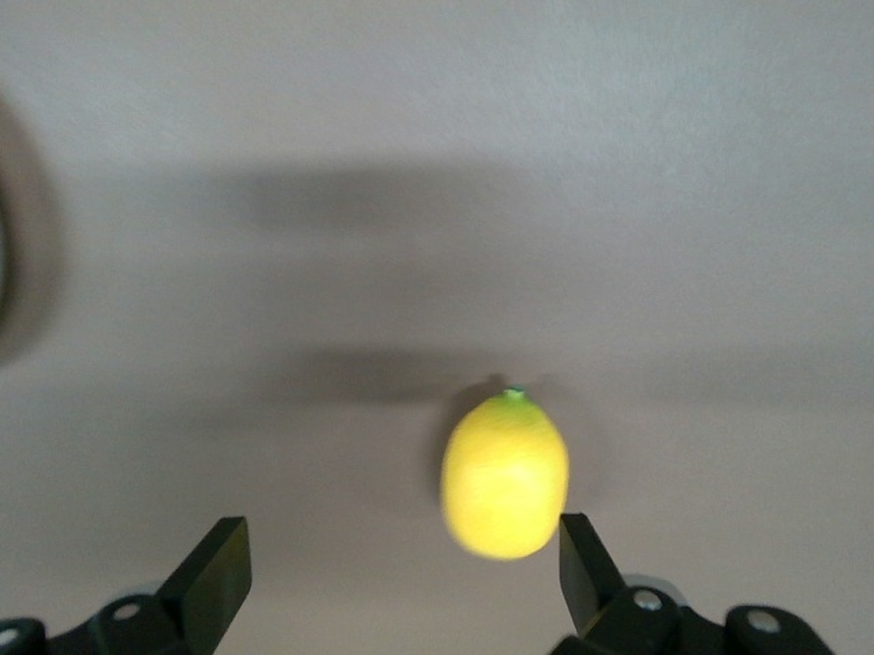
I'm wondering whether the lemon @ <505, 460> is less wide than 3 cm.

no

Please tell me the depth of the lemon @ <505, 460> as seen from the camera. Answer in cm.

23.5 cm

